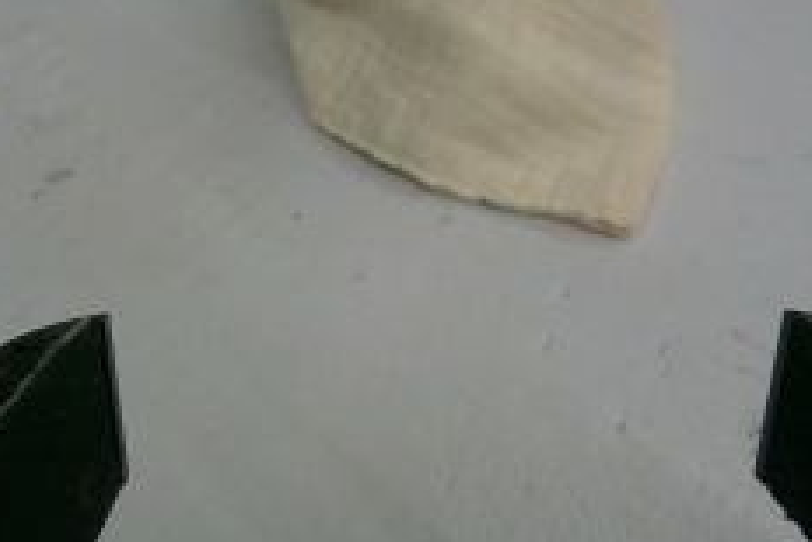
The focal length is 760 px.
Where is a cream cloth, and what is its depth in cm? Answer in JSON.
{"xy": [481, 40], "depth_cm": 22.7}
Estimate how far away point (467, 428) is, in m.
0.177
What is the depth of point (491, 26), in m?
0.229
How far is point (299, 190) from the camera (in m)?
0.235
